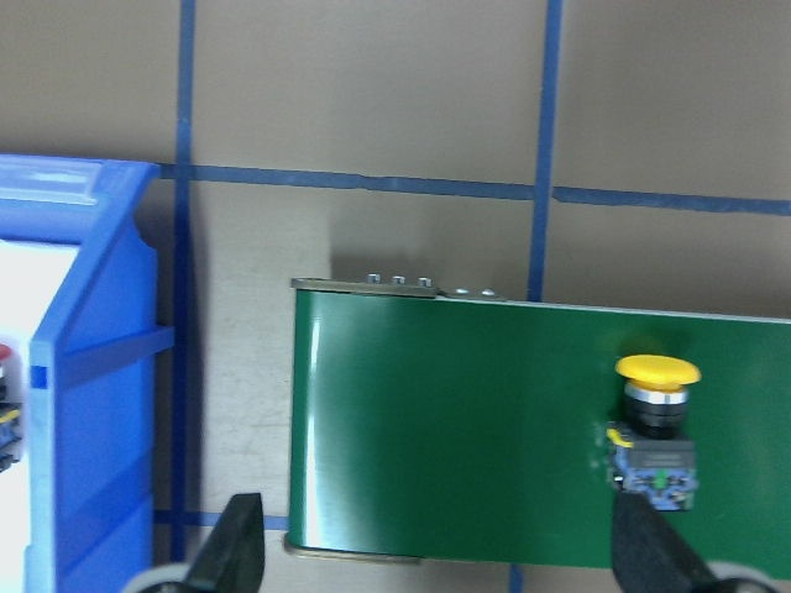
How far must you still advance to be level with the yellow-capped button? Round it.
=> 15 centimetres
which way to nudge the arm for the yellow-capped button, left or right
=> Right
